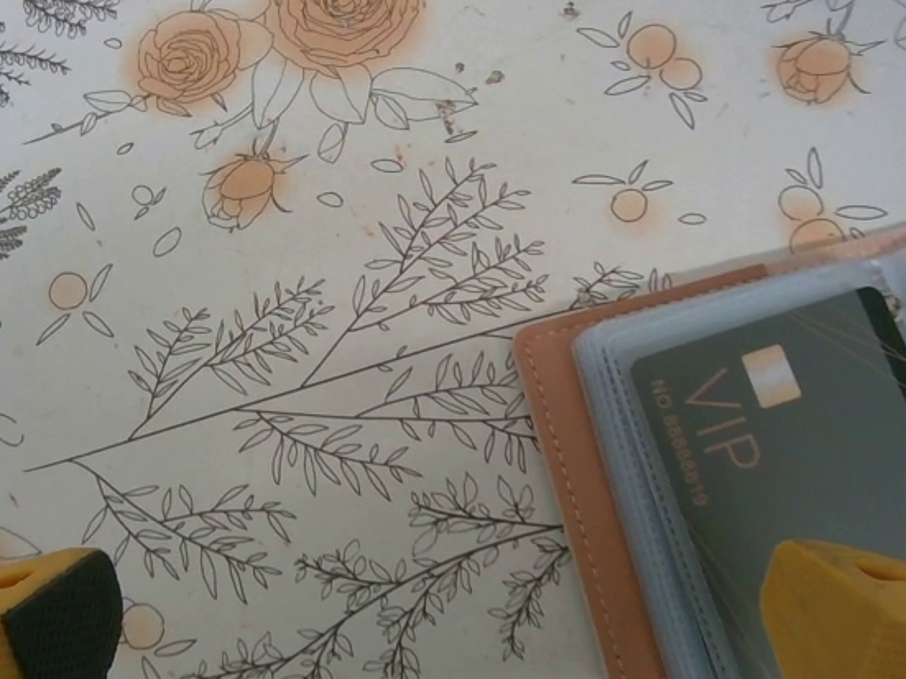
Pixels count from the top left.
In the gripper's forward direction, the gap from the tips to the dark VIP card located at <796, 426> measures 3.7 cm.
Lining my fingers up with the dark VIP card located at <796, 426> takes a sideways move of 7.0 cm right.
